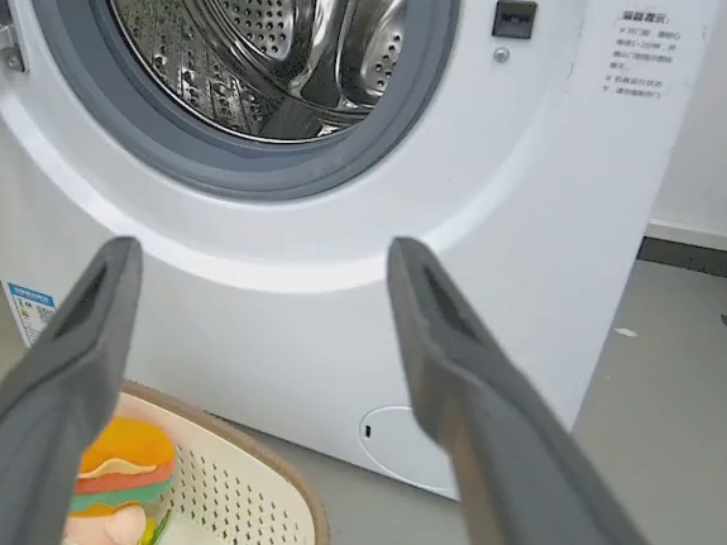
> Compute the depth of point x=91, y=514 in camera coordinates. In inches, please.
19.6
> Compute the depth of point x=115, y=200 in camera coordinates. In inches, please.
21.8
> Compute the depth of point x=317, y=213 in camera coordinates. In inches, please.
19.6
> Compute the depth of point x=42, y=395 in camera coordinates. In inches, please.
2.9
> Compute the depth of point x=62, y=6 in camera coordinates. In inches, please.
18.0
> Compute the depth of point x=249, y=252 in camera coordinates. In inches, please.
21.2
